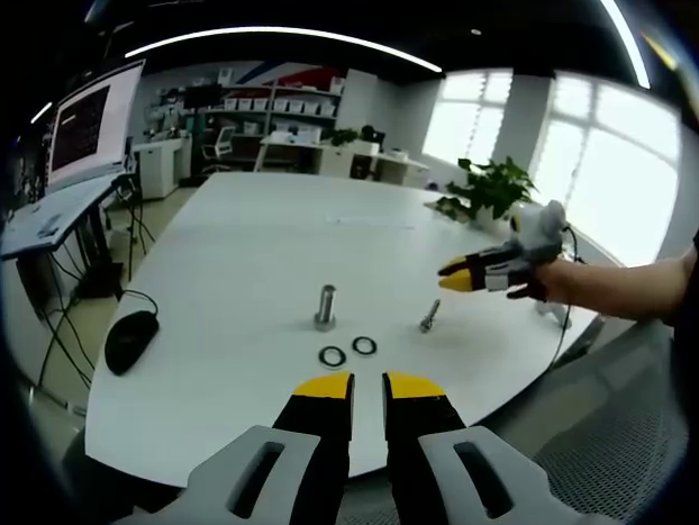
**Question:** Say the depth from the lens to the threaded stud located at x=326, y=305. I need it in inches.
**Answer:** 12.3 in.

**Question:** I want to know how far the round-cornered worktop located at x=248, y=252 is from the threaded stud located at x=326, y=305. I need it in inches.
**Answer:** 9.5 in.

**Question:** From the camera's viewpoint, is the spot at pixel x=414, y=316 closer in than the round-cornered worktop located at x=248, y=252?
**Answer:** Yes.

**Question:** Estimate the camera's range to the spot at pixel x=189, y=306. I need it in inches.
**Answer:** 12.0 in.

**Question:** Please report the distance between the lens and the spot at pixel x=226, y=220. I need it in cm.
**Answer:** 56.1 cm.

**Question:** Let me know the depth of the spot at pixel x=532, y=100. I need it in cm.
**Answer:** 177.6 cm.

